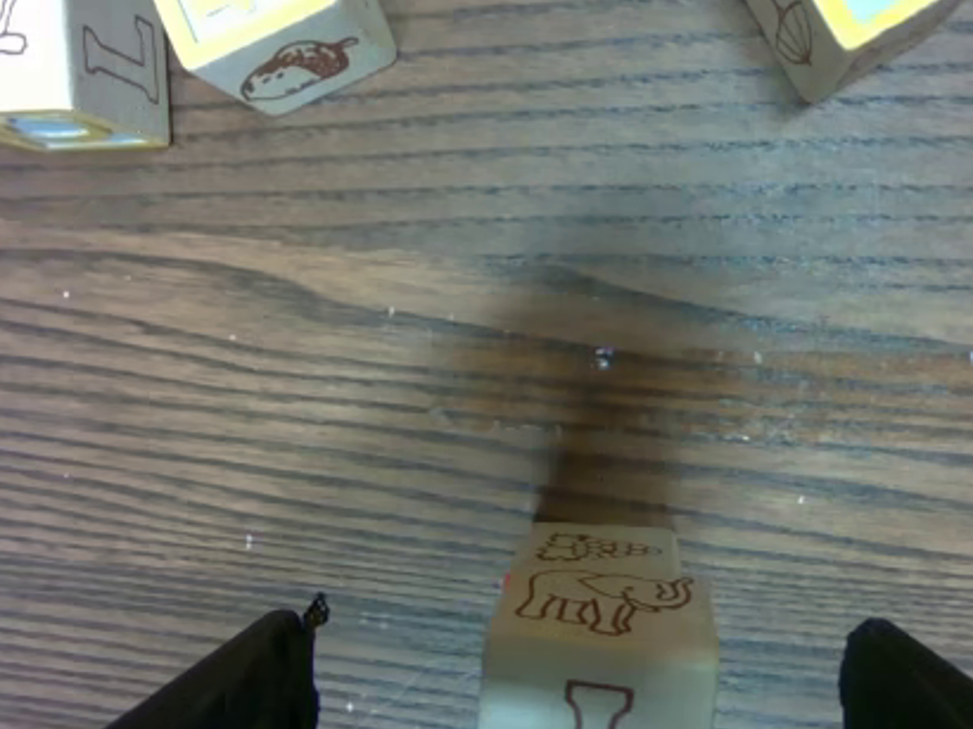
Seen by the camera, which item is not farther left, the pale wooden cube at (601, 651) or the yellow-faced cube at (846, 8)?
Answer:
the yellow-faced cube
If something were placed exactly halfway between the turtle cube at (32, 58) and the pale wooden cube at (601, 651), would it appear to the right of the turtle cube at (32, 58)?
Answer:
yes
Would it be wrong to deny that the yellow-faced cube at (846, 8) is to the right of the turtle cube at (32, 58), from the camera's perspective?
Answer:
yes
